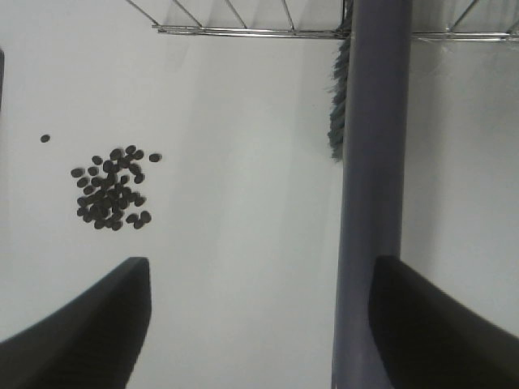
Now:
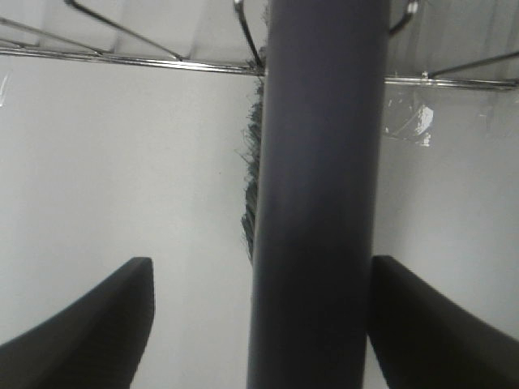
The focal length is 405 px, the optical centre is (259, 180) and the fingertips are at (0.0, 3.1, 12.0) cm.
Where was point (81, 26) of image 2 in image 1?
[232, 13]
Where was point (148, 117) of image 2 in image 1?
[269, 70]
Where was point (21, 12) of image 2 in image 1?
[198, 5]
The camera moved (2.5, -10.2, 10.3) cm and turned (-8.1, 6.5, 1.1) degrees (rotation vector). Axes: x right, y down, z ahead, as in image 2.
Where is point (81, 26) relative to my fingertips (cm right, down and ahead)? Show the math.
In image 1: (232, 13)
Lens distortion: small
Corrected for the turn = (232, 13) rotated by (8.1, -6.5, -1.1) degrees = (177, -61)
Shift in x = 177 − 81 = 96 px
Pixels from centre = 177 − 259 = -82 px
Depth = (focal length × move right − pixels from centre × move ahead) ÷ shift = (405 × 2.5 − (-82) × 10.3) ÷ 96 = (1012.5 − (-844.6)) ÷ 96 = 1857.1 ÷ 96 = 19.3 cm
Right of the camera = (x − centre x) × depth ÷ focal length = (81 − 259) × 19.3 ÷ 405 = -8.5 cm
Down from the camera = (y − centre y) × depth ÷ focal length = (26 − 180) × 19.3 ÷ 405 = -7.3 cm
From the fingertips = (right, down, depth) − fingertips = (-8.5, -7.3, 19.3) − (0.0, 3.1, 12.0) = (-8.5, -10.4, 7.3) cm
Between the fingers? no
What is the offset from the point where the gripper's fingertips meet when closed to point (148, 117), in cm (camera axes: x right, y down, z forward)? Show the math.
In image 1: (269, 70)
Lens distortion: small
Corrected for the turn = (269, 70) rotated by (8.1, -6.5, -1.1) degrees = (219, 5)
Shift in y = 5 − 117 = -112 px
Pixels from centre = 5 − 180 = -175 px
Depth = (focal length × move down − pixels from centre × move ahead) ÷ shift = (405 × (-10.2) − (-175) × 10.3) ÷ (-112) = (-4131 − (-1802.5)) ÷ (-112) = -2328.5 ÷ (-112) = 20.8 cm
Right of the camera = (x − centre x) × depth ÷ focal length = (148 − 259) × 20.8 ÷ 405 = -5.7 cm
Down from the camera = (y − centre y) × depth ÷ focal length = (117 − 180) × 20.8 ÷ 405 = -3.2 cm
From the fingertips = (right, down, depth) − fingertips = (-5.7, -3.2, 20.8) − (0.0, 3.1, 12.0) = (-5.7, -6.3, 8.8) cm
Between the fingers? no
